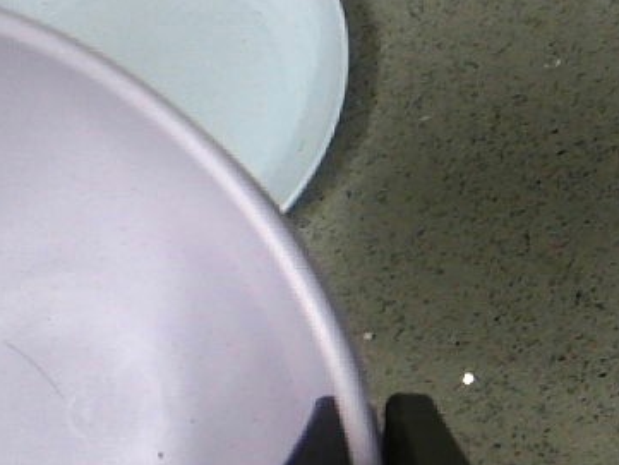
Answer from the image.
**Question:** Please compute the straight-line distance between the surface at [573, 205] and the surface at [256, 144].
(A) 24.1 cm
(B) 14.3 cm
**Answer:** B

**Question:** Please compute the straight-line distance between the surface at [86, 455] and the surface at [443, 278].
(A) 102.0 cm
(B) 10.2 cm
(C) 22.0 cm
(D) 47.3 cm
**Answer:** C

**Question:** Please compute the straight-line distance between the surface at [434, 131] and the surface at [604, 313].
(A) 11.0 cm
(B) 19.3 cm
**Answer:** A

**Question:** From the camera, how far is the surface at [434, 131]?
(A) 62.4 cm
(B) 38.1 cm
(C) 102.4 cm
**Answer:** B

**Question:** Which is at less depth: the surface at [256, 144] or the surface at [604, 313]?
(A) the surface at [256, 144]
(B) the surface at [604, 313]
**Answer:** B

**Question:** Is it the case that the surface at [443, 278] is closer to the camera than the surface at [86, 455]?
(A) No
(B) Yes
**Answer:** A

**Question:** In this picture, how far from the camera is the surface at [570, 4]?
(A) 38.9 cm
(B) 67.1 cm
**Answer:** A

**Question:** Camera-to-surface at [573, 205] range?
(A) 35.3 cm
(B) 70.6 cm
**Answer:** A

